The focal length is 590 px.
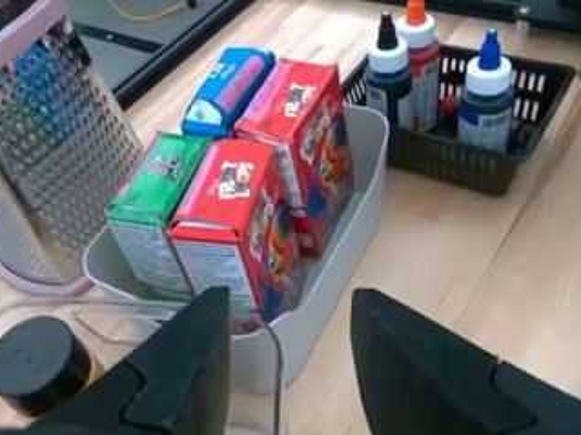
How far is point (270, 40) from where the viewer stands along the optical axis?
645 millimetres

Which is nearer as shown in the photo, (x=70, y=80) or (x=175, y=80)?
(x=70, y=80)

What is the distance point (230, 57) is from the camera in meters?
0.39

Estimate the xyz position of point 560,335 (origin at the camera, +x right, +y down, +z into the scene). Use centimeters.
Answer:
(16.1, 7.1, 36.9)

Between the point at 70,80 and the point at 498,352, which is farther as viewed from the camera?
the point at 70,80

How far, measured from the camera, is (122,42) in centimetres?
240.7

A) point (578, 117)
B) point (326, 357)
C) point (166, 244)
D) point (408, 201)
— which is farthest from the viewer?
point (578, 117)

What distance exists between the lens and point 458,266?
0.41 metres

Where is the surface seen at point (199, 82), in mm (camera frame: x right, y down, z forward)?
(-97, -142, 616)

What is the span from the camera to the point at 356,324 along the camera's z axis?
0.10 metres

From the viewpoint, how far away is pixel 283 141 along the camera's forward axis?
13.62 inches

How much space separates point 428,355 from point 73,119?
378mm

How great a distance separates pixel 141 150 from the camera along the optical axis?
0.48m

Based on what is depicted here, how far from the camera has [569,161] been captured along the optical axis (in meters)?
0.46

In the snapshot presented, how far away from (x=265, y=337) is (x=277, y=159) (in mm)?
103

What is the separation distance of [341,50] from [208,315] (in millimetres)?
557

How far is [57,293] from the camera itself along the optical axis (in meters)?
0.44

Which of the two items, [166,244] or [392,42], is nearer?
[166,244]

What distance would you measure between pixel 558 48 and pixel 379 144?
253mm

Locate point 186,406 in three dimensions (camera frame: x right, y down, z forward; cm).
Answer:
(-1.2, 2.1, 6.6)

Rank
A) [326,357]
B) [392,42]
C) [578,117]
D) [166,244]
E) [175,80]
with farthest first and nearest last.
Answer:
[175,80] > [578,117] > [392,42] > [326,357] > [166,244]

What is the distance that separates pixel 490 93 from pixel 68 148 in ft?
0.95

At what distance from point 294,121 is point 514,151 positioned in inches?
8.14
